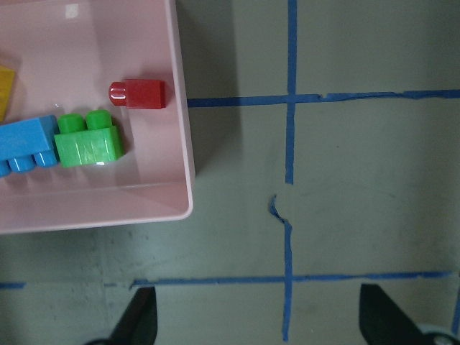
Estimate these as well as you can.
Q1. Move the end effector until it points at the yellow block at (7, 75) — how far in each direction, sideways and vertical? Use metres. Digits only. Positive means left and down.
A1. [+0.264, -0.143]

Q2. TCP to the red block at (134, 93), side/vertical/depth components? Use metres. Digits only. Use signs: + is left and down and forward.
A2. [+0.116, -0.119, +0.210]

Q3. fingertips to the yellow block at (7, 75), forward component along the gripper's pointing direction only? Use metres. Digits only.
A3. 0.229

